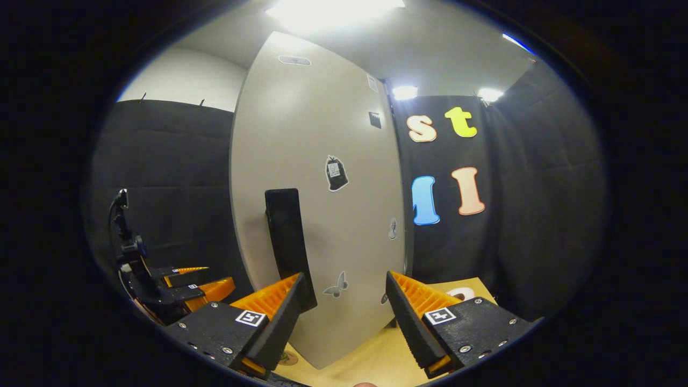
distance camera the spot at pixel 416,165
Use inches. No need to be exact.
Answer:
approx. 36 inches
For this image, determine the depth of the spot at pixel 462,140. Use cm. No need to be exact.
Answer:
approx. 83 centimeters
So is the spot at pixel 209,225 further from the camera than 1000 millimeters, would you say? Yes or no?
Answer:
no
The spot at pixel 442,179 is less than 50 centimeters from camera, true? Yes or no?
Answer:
no
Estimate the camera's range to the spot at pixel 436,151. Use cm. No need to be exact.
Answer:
approx. 89 centimeters
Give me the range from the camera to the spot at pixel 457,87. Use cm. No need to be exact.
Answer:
approx. 86 centimeters
